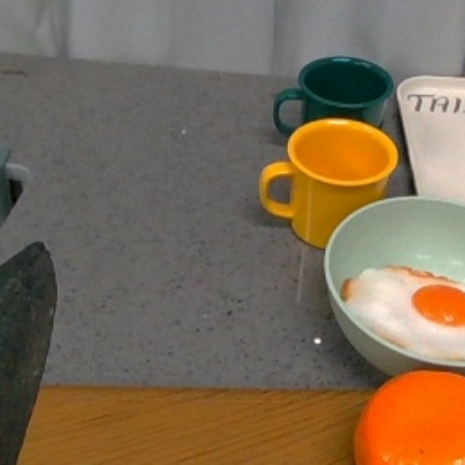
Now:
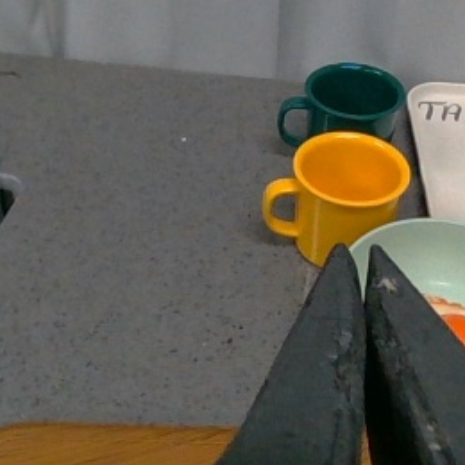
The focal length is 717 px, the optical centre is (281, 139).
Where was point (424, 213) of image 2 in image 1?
[412, 194]
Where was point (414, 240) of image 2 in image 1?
[401, 217]
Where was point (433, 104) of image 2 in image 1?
[422, 97]
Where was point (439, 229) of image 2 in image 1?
[424, 207]
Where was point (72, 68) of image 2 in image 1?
[76, 67]
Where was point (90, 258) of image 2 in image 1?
[96, 240]
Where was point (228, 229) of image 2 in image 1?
[226, 213]
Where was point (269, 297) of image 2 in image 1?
[266, 274]
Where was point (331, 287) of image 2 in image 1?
on the gripper
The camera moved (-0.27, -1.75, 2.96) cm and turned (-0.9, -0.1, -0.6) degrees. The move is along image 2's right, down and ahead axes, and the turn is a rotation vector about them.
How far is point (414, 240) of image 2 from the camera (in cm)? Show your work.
In image 1: (401, 217)
Lens distortion: small
With the camera's turn undone = (401, 217) rotated by (0.9, 0.1, 0.6) degrees = (401, 207)
Parallax in y = 207 - 240 = -33 px
Pixels from centre = 207 - 139 = 68 px
Depth = (focal length * move down - pixels from centre * move ahead) / parallax = (717 * (-1.75) - 68 * 2.96) / (-33) = (-1254.75 - 201.28) / (-33) = -1456.03 / (-33) = 44.1 cm
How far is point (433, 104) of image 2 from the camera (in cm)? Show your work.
In image 1: (422, 97)
Lens distortion: small
With the camera's turn undone = (422, 97) rotated by (0.9, 0.1, 0.6) degrees = (424, 87)
Parallax in y = 87 - 104 = -17 px
Pixels from centre = 87 - 139 = -52 px
Depth = (focal length * move down - pixels from centre * move ahead) / parallax = (717 * (-1.75) - (-52) * 2.96) / (-17) = (-1254.75 - (-153.92)) / (-17) = -1100.83 / (-17) = 64.8 cm
